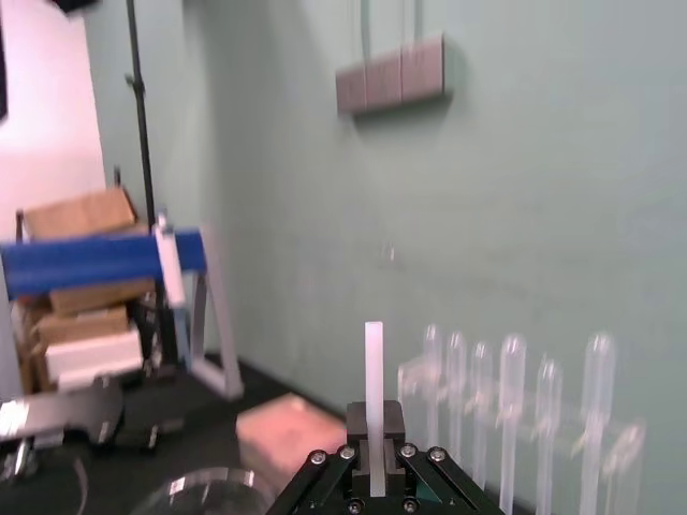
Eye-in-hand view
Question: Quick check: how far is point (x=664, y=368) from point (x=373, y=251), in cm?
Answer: 53.6 centimetres

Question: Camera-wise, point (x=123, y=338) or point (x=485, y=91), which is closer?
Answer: point (x=485, y=91)

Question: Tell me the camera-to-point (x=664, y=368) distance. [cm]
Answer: 55.1 centimetres

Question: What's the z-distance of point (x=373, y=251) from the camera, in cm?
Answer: 91.0 centimetres

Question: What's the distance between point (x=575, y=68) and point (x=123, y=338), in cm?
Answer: 165.6 centimetres

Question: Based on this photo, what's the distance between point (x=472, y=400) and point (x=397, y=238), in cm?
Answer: 58.1 centimetres

